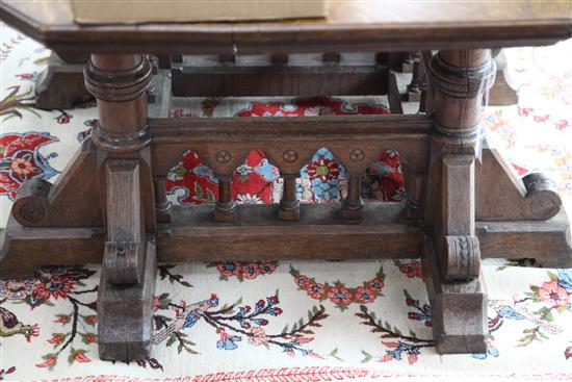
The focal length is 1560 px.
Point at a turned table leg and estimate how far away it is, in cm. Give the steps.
Location: (124, 204)
Opposite edges: (118, 54), (128, 358)
Apparent size = √((128 - 118)² + (358 - 54)²) = 304 px
Physical size ≈ 64.3 cm
Distance = focal length × physical size / apparent size = 1560 × 64.3 / 304 = 330.0 cm
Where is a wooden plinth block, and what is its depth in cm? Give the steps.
Location: (127, 313)
Opposite edges: (115, 359), (149, 238)
Apparent size = √((149 - 115)² + (359 - 238)²) = 126 px
Physical size ≈ 26.5 cm
Distance = focal length × physical size / apparent size = 1560 × 26.5 / 126 = 328.1 cm
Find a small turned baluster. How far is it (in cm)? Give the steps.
Location: (289, 199)
Opposite edges: (288, 220), (290, 174)
Apparent size = √((290 - 288)² + (220 - 174)²) = 46 px
Physical size ≈ 10.2 cm
Distance = focal length × physical size / apparent size = 1560 × 10.2 / 46 = 345.9 cm
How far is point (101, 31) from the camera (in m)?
2.873
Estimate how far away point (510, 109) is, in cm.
418.2
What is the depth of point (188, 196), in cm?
379.9
